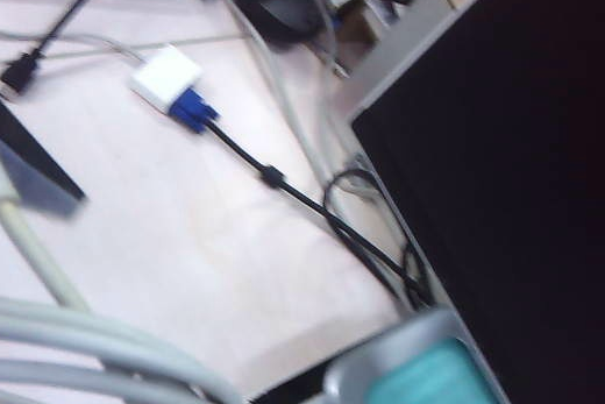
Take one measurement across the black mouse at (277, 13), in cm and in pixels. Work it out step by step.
Physical span ≈ 7.6 cm
Endpoints: (244, 13), (319, 13)
Span in pixels = 319 - 244 = 75 px
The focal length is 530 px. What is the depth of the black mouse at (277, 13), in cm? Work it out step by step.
Distance = focal length * physical span / span in pixels = 530 * 7.6 / 75 = 53.7 cm
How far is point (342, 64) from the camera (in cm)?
58.4
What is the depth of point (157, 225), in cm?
43.0
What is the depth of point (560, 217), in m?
0.219
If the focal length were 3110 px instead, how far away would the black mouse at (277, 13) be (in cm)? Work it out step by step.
Distance = focal length * physical span / span in pixels = 3110 * 7.6 / 75 = 315.1 cm
